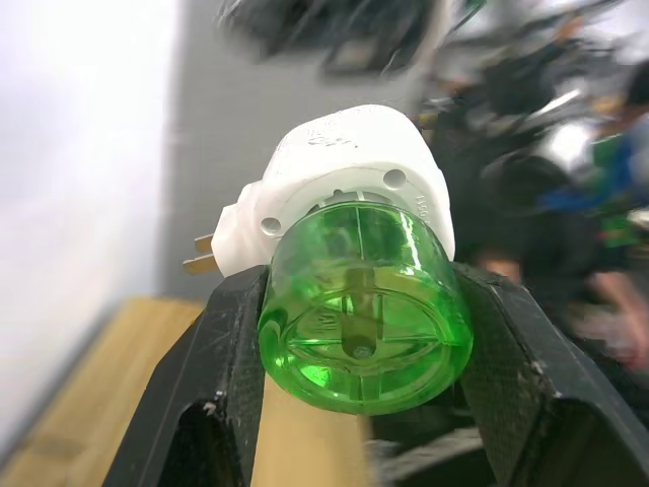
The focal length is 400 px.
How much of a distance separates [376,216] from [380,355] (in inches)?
1.14

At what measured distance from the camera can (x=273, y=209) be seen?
0.333 feet

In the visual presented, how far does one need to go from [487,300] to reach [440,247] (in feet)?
0.068

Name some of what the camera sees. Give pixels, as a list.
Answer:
- clear green plastic liquid bottle (363, 309)

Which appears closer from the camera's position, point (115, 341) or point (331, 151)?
point (331, 151)

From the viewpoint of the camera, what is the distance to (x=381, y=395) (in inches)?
3.32

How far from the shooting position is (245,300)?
7.6cm

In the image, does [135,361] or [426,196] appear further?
[135,361]

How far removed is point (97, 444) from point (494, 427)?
0.363m

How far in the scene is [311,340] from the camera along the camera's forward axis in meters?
0.080

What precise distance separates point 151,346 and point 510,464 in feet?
1.430

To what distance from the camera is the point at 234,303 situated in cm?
7.4

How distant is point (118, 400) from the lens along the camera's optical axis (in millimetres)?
364

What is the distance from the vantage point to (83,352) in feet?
1.245

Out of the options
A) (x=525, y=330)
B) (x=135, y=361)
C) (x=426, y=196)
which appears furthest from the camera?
(x=135, y=361)

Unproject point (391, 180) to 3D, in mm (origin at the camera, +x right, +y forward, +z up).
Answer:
(17, 99, 16)

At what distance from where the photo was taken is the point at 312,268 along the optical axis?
7.6 centimetres

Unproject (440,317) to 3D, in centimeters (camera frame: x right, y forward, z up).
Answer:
(2.1, 7.4, -1.4)
